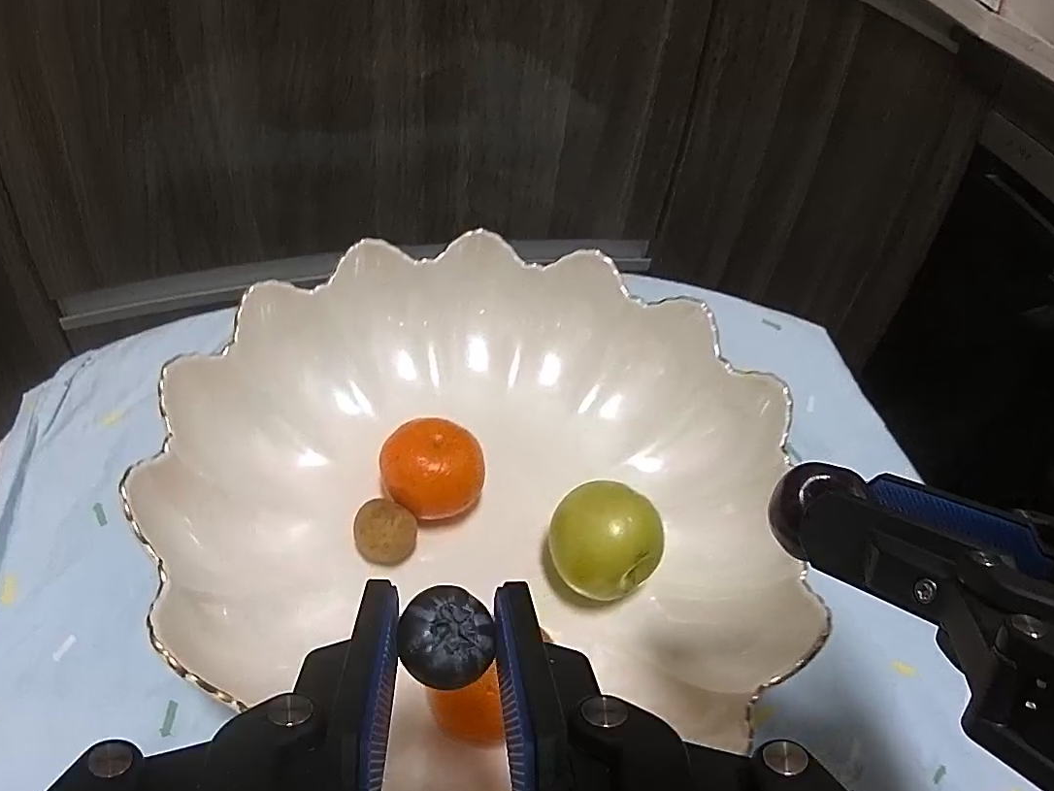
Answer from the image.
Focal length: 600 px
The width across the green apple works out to 1.8 in.
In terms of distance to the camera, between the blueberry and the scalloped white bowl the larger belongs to the scalloped white bowl.
